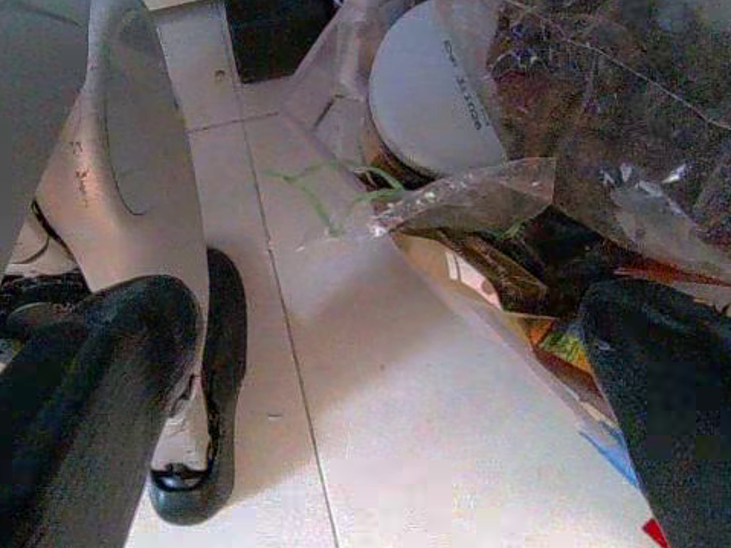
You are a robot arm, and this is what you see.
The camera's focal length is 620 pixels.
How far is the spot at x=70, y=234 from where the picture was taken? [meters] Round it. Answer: It's roughly 0.19 m from the lens.
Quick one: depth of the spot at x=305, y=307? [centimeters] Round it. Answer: 54 cm or so.
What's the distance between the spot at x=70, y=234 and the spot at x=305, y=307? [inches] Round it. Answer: Close to 14 in.
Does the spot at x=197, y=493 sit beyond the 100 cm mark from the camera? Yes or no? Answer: no
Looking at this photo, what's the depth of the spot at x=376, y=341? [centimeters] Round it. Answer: Maybe 54 cm.
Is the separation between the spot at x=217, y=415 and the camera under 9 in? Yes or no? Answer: no
